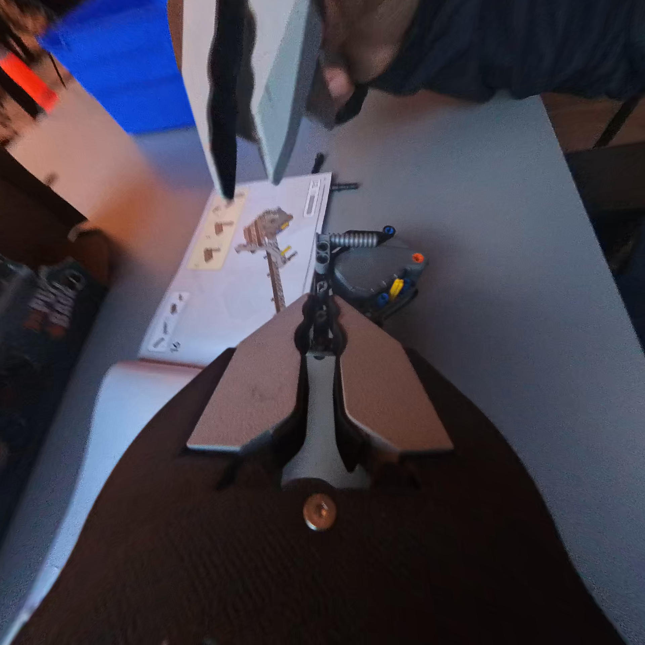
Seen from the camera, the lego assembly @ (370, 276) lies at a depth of 143mm.
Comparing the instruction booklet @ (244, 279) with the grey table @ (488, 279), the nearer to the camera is the grey table.
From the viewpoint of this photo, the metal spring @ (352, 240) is 147mm away.
